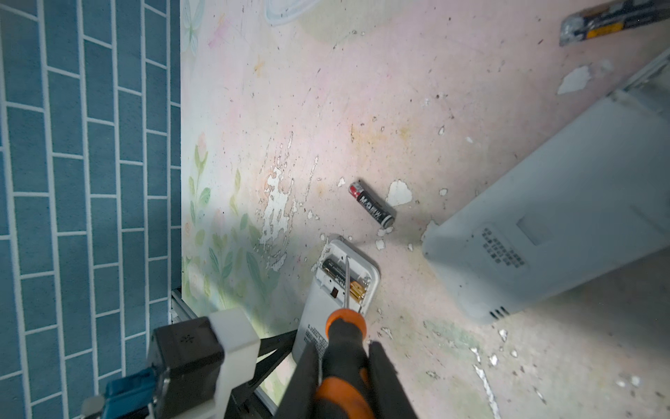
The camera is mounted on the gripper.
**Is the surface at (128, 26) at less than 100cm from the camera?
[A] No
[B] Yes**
B

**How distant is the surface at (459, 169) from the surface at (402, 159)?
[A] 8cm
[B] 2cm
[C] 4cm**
C

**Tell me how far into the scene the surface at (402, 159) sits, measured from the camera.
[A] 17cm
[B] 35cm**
A

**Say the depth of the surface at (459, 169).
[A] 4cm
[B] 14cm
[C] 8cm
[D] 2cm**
B

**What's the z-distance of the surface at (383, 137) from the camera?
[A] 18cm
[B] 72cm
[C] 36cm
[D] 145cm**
A

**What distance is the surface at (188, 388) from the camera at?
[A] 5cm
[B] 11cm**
B

